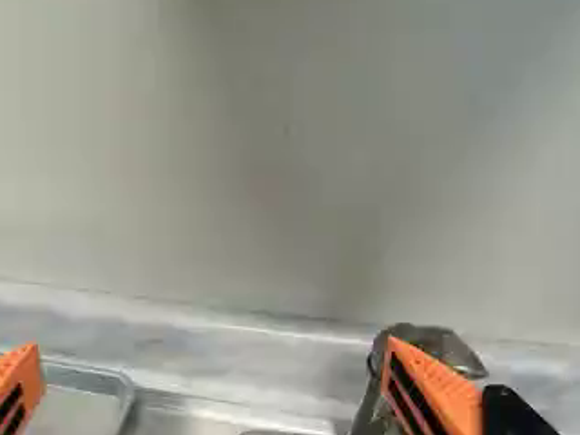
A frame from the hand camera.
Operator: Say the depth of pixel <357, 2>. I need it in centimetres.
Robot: 30.4
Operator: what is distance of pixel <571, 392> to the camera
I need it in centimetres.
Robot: 45.2
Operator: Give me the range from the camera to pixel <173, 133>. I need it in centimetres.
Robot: 35.6
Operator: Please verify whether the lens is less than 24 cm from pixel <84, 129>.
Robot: no
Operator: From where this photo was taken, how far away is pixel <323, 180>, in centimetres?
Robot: 37.5
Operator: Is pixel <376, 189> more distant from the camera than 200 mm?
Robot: yes
